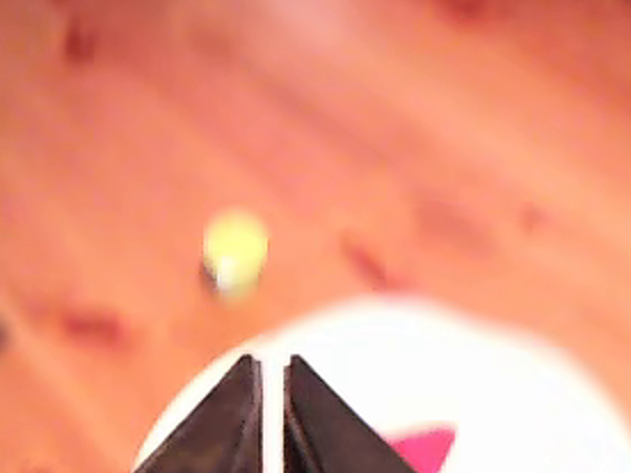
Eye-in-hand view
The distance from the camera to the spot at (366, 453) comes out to 4.1in.
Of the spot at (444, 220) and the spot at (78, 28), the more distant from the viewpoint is the spot at (78, 28).
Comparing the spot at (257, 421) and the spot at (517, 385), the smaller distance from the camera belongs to the spot at (257, 421).
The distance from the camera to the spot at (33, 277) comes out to 19.7in.
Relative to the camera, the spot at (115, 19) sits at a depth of 25.5in.
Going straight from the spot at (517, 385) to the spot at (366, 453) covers 13.9in.
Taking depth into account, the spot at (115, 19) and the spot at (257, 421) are 22.4in apart.
